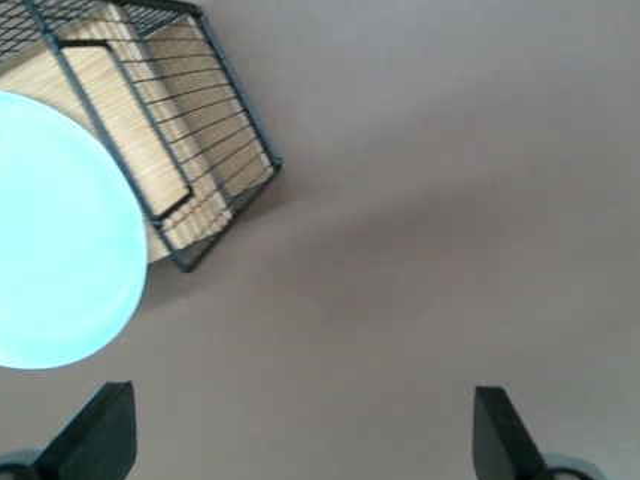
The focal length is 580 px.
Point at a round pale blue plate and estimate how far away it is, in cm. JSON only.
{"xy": [8, 233], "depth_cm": 37.1}
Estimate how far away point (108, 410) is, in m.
0.13
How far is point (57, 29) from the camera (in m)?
0.33
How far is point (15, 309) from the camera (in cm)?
38.2
